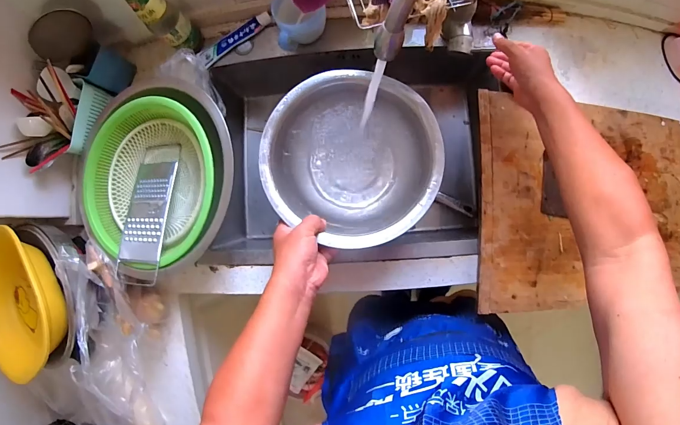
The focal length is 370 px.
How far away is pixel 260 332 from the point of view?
0.416m

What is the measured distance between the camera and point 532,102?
0.396 m

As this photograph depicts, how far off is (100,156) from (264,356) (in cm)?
48.8

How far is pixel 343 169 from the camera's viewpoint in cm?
57.6

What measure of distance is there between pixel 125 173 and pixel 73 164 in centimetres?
14.0

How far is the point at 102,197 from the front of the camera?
0.602 meters

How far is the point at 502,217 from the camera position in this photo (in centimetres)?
56.3

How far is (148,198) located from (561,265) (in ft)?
2.444

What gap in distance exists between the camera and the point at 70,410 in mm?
585

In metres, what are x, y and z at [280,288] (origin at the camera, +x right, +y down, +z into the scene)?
(-0.073, 0.093, 0.441)

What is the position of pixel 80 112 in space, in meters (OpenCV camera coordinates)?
(-0.500, -0.189, 0.551)

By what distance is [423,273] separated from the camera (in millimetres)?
604

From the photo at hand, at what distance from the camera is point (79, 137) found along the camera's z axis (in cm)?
56.1

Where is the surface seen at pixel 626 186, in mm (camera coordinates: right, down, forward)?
(284, -25, 279)

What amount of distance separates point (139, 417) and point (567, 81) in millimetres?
1102

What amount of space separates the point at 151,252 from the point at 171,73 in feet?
1.044

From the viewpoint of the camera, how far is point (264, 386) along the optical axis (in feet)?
1.277
